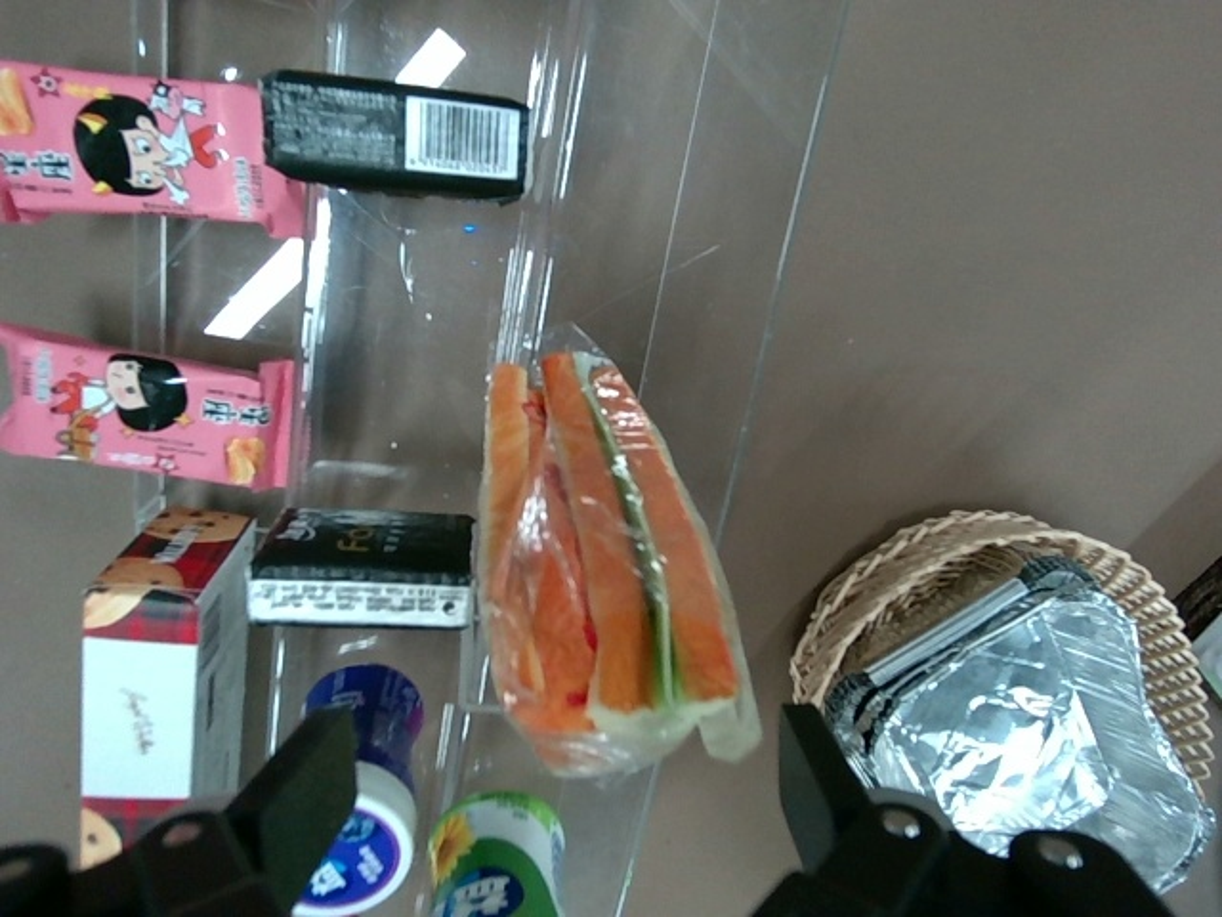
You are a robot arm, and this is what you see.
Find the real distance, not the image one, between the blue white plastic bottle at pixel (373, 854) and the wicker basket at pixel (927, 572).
I'd say 28.1 centimetres.
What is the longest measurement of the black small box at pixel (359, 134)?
That's around 7.2 centimetres.
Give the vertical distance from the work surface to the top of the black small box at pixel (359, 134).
It reaches 14.4 centimetres.
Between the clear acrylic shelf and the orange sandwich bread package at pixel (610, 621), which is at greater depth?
It would be the clear acrylic shelf.
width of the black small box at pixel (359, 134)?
Approximately 2.9 centimetres.
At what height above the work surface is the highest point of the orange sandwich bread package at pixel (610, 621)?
It reaches 25.9 centimetres.
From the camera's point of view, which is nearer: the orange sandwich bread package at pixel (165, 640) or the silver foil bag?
Going with the orange sandwich bread package.
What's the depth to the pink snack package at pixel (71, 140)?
Maybe 26.2 centimetres.
